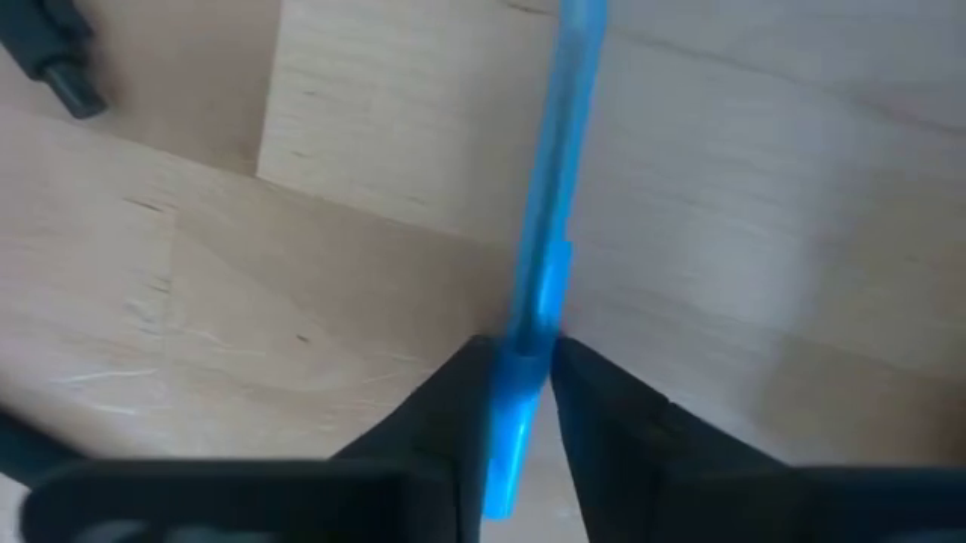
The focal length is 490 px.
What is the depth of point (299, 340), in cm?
10.9
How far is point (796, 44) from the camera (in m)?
0.088
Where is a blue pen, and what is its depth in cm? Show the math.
Location: (545, 258)
Opposite edges: (519, 254), (570, 263)
Size in pixels = √((570 - 519)² + (263 - 254)²) = 52 px
Physical size ≈ 1.0 cm
Depth = focal length × physical size / size in pixels = 490 × 1.0 / 52 = 9.4 cm
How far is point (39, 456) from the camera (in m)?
0.116
